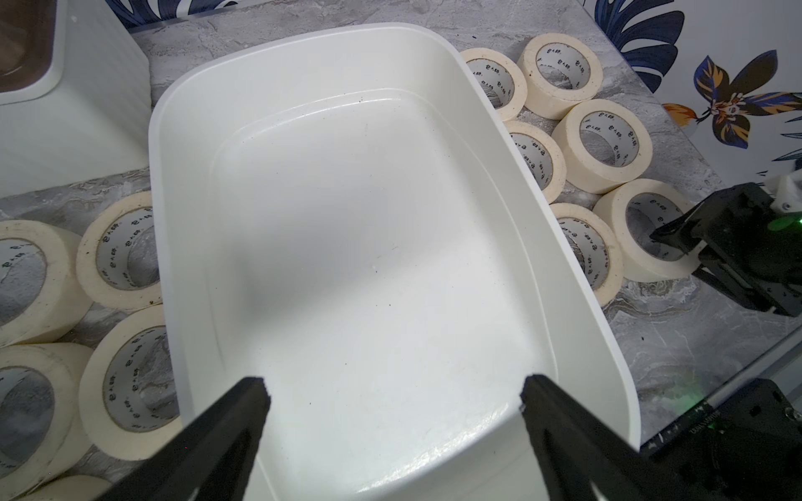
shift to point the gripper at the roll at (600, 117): 28.0 cm right; 4.9 cm up
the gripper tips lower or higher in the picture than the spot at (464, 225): lower
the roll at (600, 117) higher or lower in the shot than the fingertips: higher
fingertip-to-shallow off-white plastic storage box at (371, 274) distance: 22.6 cm
